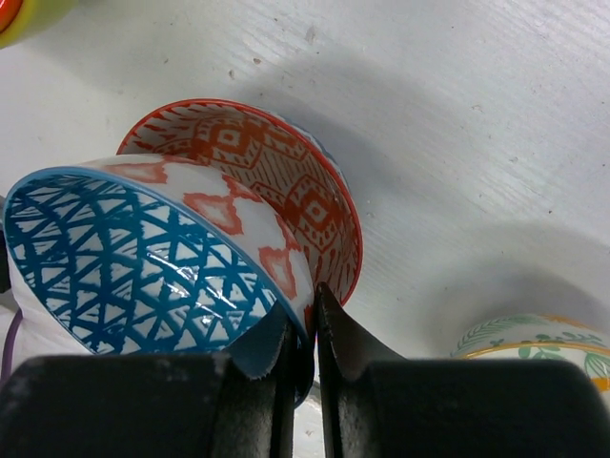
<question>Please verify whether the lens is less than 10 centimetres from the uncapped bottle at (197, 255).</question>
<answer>not visible</answer>
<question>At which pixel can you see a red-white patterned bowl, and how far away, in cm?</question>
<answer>(275, 172), 17.6 centimetres</answer>
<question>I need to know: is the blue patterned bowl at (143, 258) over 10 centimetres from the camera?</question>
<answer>yes</answer>
